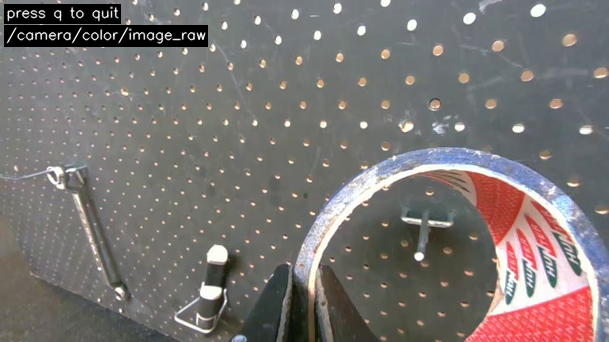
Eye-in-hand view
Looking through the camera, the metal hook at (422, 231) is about 0.20 m away.
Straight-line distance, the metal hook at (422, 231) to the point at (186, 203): 0.21 m.
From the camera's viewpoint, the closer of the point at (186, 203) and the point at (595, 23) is the point at (595, 23).
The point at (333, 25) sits 0.19 m from the camera.
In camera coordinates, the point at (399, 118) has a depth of 0.19 m.
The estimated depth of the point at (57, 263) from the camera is 0.48 m.
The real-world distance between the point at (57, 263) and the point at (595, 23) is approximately 0.65 m.
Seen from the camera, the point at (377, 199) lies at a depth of 0.21 m.
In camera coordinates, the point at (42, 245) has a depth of 0.48 m.
